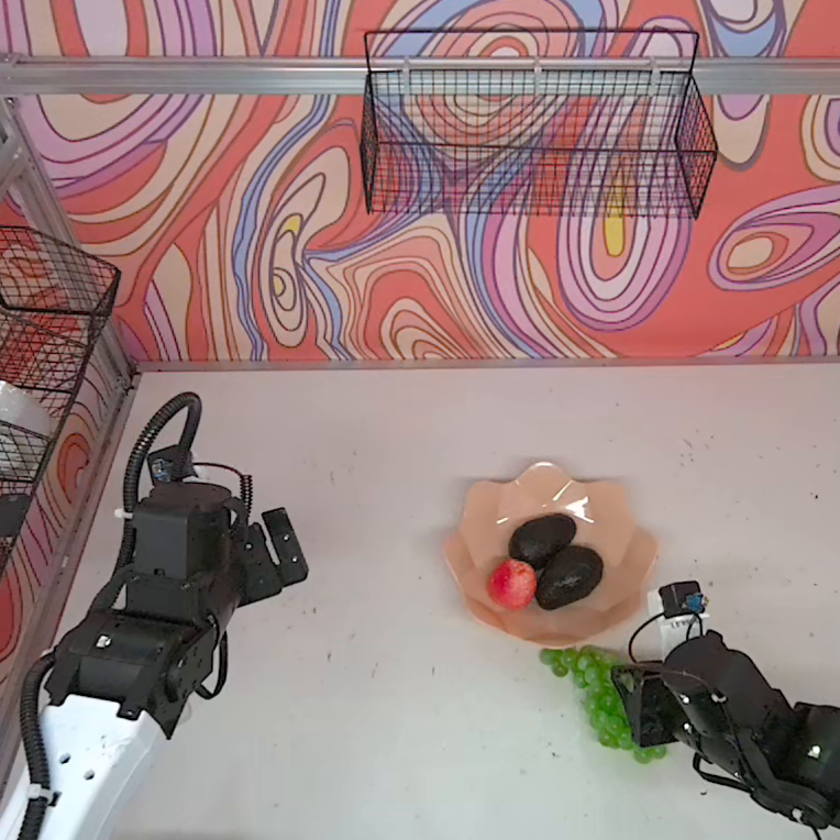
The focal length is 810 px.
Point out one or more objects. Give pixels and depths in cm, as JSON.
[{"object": "silver tape roll", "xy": [3, 397], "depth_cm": 75.2}]
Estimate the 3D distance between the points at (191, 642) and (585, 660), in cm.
48.7
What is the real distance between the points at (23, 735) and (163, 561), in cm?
13.1
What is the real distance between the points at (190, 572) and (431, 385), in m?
0.734
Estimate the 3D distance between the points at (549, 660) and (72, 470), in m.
0.716
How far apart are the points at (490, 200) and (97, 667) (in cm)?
79.1
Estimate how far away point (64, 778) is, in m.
0.455
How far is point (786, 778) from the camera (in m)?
0.600
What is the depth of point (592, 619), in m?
0.939
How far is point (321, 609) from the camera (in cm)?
96.8
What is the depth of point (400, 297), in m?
1.189
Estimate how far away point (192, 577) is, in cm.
55.1
